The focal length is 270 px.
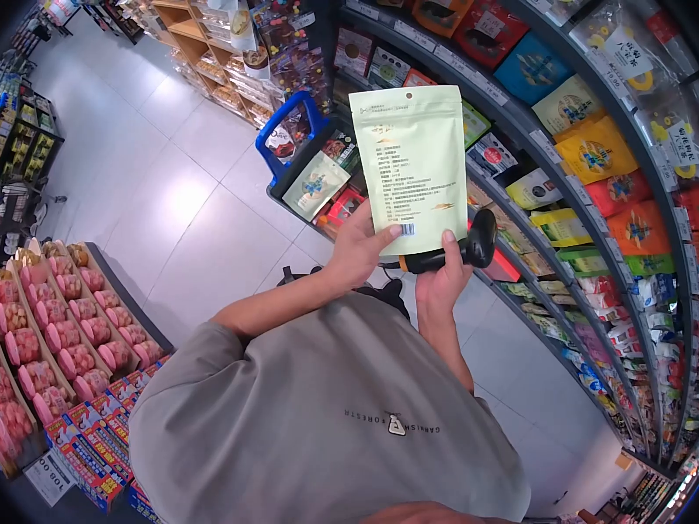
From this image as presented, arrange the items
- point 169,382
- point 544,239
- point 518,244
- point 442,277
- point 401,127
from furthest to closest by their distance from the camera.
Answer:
point 518,244 → point 544,239 → point 442,277 → point 401,127 → point 169,382

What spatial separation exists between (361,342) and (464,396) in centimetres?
15.8

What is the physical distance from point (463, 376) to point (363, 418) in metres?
0.276

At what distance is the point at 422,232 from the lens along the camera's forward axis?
1.176ft

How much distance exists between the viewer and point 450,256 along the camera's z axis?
357mm

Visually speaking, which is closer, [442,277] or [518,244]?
[442,277]

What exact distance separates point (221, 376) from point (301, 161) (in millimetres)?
805

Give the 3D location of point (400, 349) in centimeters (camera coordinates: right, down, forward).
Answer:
(6.9, 11.8, 34.5)

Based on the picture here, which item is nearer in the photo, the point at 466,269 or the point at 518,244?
the point at 466,269

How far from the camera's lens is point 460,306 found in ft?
5.230

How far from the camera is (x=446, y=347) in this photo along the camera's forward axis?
39.5 cm

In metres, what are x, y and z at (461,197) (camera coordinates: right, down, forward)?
(0.159, -0.092, 0.351)

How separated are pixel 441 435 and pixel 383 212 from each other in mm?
279

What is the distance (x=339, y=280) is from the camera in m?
0.353

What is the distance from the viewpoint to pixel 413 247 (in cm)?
37.0

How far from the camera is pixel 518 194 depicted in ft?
2.358

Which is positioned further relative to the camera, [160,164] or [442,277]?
[160,164]

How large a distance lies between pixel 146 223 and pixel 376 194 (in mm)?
1674

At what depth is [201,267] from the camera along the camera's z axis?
139.2cm

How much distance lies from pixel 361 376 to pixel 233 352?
0.157 m

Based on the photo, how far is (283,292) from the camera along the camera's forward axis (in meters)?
0.385

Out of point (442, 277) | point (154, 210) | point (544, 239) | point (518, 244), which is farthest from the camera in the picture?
point (154, 210)

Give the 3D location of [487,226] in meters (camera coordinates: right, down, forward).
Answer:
(0.211, -0.055, 0.368)
